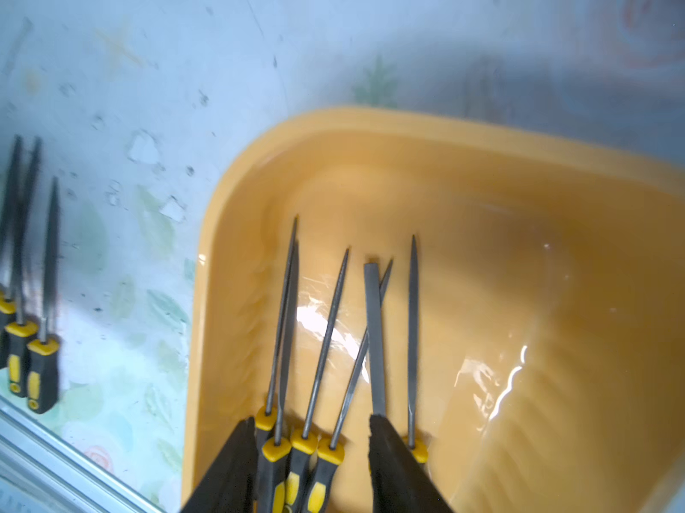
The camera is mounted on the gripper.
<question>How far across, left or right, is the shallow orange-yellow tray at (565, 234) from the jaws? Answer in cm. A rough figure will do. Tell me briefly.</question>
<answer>12 cm right or so.</answer>
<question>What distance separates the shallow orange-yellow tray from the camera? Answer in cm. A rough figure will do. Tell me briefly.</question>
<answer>Approximately 13 cm.</answer>
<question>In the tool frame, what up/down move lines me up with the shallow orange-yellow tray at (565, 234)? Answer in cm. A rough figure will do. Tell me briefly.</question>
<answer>The gripper should go 4 cm up.</answer>
